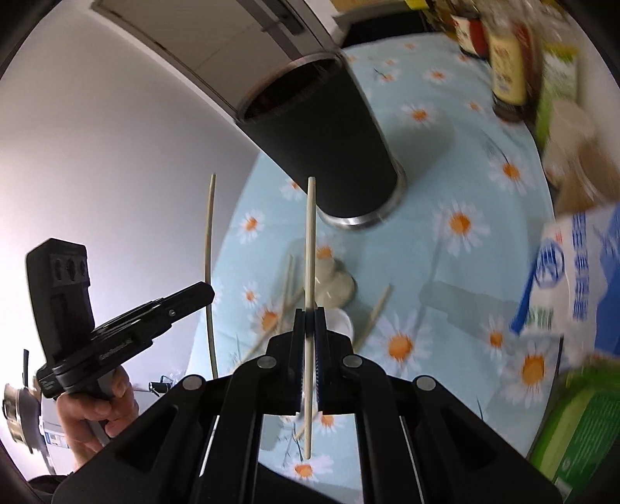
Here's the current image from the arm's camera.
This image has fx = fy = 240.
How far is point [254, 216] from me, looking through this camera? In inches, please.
14.6

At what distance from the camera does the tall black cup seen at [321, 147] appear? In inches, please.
6.6

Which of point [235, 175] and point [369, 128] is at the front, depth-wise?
point [369, 128]

